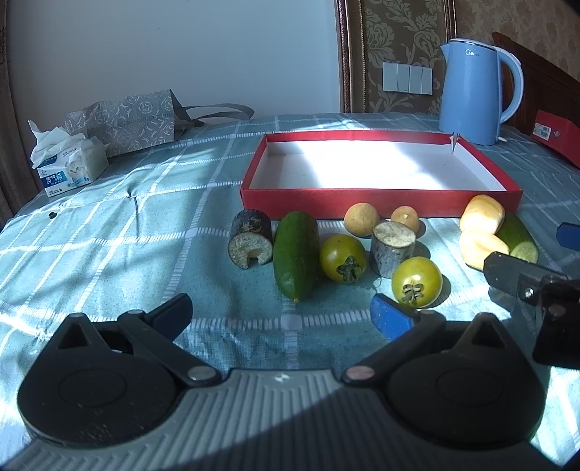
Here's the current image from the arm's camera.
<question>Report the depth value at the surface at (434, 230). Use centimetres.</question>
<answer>22.8</answer>
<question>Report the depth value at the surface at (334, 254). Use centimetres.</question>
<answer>17.3</answer>
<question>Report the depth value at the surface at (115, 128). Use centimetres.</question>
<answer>47.8</answer>
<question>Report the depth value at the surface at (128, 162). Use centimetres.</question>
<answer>47.2</answer>
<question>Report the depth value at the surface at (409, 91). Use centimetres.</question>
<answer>66.7</answer>
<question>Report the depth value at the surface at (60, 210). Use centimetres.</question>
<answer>32.7</answer>
